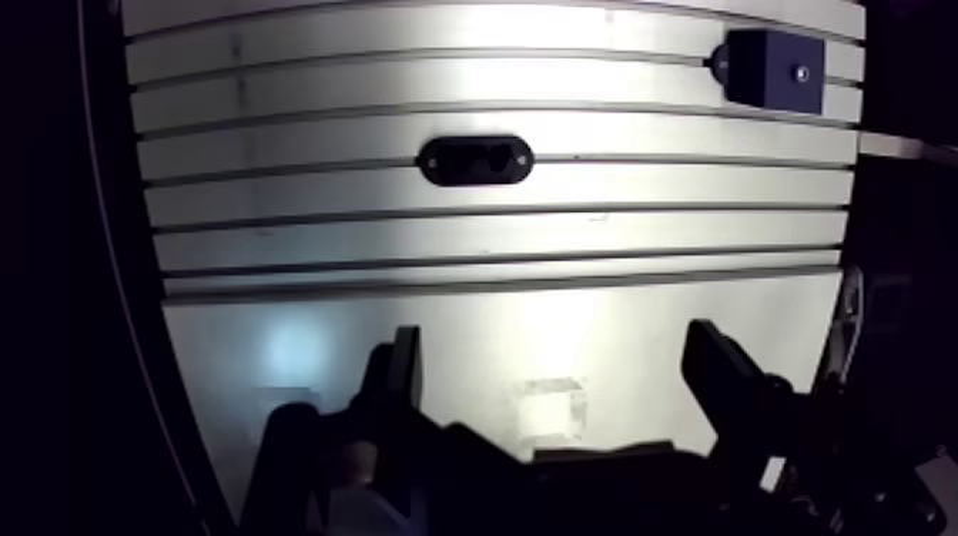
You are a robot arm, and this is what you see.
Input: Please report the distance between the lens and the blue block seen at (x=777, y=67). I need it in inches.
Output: The distance between the lens and the blue block seen at (x=777, y=67) is 16.0 inches.
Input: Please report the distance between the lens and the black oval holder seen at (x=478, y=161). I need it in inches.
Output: The distance between the lens and the black oval holder seen at (x=478, y=161) is 18.9 inches.
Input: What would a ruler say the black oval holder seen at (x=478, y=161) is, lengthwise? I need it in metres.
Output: Taking its longest dimension, the black oval holder seen at (x=478, y=161) measures about 0.108 metres.
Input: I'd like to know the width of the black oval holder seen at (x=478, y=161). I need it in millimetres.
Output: A gripper closing on the black oval holder seen at (x=478, y=161) needs an opening of about 45 millimetres.
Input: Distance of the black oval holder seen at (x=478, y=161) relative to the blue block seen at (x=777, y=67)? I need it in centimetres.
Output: A string stretched from the blue block seen at (x=777, y=67) to the black oval holder seen at (x=478, y=161) would measure 29.3 centimetres.
